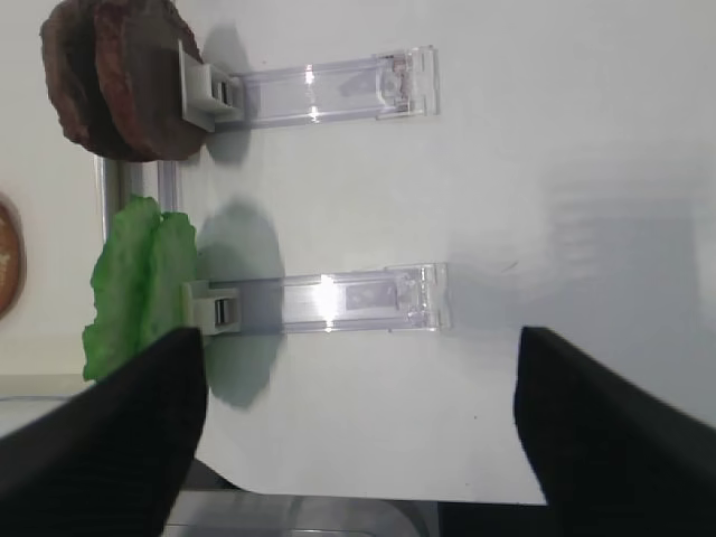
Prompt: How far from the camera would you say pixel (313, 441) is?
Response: Roughly 32.9 centimetres from the viewpoint.

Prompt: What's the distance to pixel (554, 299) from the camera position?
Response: 30.3 centimetres.

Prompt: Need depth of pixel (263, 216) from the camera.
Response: The depth is 33.6 centimetres.

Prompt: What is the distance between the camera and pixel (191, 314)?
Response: It's about 28.1 centimetres away.

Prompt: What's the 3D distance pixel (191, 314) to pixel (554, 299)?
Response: Roughly 19.5 centimetres in a straight line.

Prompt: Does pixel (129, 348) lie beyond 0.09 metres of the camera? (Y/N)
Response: Y.

